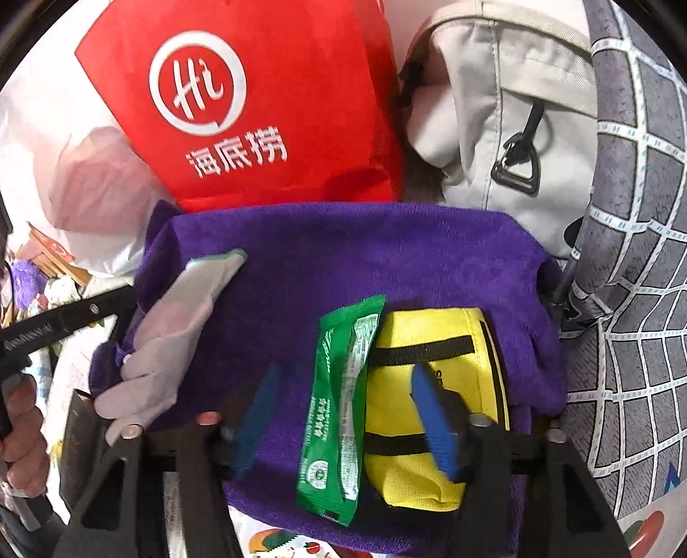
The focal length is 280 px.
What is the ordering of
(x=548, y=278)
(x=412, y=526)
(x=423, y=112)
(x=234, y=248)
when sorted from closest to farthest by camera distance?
1. (x=412, y=526)
2. (x=548, y=278)
3. (x=423, y=112)
4. (x=234, y=248)

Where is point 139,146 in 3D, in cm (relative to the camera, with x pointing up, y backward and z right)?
(12.7, -18.4, -19.0)

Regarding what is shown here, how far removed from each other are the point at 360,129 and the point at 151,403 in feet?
0.739

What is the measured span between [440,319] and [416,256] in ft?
0.195

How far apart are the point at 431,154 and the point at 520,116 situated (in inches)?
2.79

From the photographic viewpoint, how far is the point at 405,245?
0.192m

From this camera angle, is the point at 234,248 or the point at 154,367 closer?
the point at 154,367

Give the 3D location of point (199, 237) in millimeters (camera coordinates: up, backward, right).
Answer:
(43, -249, -144)

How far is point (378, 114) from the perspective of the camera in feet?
0.482

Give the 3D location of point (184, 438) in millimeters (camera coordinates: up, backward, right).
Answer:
(-45, -59, -45)

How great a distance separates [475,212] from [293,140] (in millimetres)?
130

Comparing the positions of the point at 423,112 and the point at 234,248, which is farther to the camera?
the point at 234,248

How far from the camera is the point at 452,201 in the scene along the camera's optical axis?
0.670 feet

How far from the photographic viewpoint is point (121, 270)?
263 mm

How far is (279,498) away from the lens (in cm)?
10.9

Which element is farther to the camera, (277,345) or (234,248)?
(234,248)

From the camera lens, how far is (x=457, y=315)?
0.139 metres

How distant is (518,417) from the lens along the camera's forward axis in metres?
0.099

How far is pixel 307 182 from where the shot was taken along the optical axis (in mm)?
195

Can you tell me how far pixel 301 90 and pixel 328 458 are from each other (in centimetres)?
20.3

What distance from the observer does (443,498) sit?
84mm

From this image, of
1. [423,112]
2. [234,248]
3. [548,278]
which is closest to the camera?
[548,278]

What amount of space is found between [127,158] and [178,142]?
132mm
